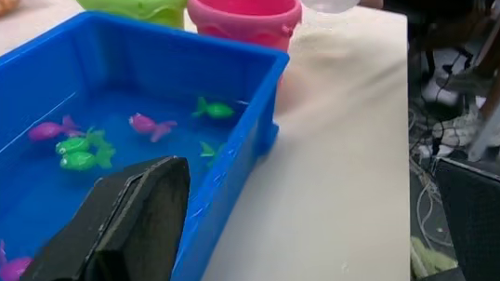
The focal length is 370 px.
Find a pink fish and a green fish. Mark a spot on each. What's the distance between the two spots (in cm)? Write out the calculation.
Pink fish: at (143, 124), depth ≈ 31.8 cm
Green fish: at (214, 110), depth ≈ 33.6 cm
Difference across the image ≈ 6.1 cm
Depth difference = 33.6 - 31.8 = 1.8 cm
Total distance = √(difference across the image² + depth difference²) = √(6.1² + 1.8²) = 6.4 cm
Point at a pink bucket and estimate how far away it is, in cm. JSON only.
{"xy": [228, 1], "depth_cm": 40.1}
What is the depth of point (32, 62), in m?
0.271
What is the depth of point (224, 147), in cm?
21.9
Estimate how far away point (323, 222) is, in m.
0.292
